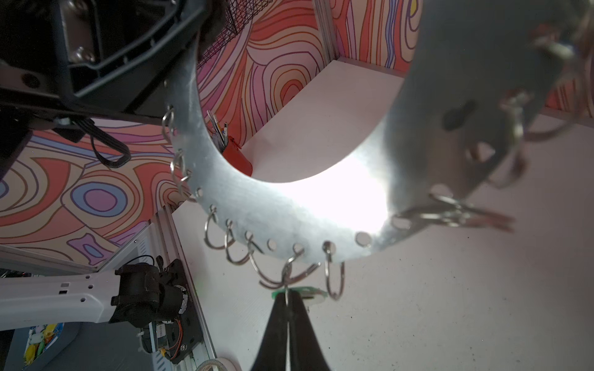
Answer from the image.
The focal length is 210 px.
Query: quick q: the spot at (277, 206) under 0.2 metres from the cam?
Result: yes
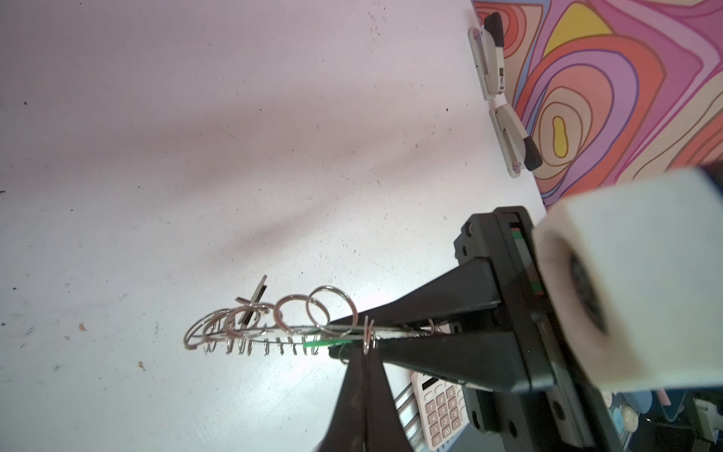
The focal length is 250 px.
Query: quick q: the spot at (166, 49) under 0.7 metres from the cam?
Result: yes
